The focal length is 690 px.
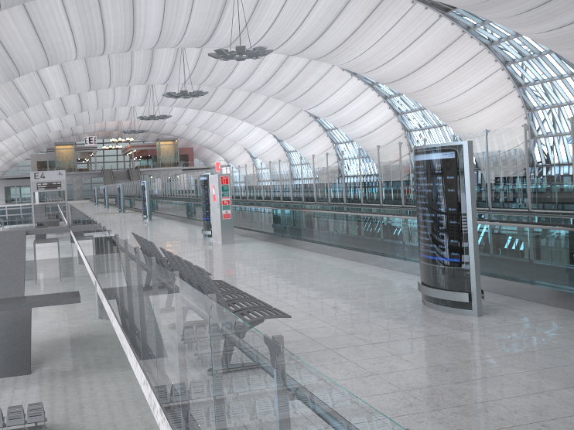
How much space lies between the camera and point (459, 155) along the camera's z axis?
7450 millimetres

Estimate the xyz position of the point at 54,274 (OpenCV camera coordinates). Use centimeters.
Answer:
(-1872, 478, 5459)

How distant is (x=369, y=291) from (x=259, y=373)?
7.10 meters

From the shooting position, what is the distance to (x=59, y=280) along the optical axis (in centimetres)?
5062

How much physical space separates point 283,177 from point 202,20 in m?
27.5

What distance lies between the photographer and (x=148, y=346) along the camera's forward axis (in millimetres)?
5508

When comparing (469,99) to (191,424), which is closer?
(191,424)

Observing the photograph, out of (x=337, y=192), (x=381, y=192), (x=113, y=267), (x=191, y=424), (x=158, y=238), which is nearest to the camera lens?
(x=191, y=424)

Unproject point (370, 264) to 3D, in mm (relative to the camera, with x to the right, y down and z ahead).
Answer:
(1448, 868, 12156)

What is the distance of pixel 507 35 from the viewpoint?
47161 mm

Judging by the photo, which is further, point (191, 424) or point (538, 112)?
point (538, 112)

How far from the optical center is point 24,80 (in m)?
57.7

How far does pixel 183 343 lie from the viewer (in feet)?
12.8

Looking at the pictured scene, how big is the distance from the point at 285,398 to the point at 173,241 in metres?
17.4

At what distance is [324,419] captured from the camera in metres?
1.88

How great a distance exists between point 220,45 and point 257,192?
1170 inches

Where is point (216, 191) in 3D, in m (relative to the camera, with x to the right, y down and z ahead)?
(-1.82, -0.61, 17.72)

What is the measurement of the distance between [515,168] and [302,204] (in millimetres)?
8765

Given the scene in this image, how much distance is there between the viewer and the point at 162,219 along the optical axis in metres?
32.8

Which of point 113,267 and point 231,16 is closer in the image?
point 113,267

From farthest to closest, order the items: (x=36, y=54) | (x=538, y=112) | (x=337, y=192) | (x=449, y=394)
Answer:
(x=538, y=112), (x=36, y=54), (x=337, y=192), (x=449, y=394)

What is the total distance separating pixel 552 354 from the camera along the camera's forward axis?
5.89 m

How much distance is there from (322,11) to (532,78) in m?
16.3
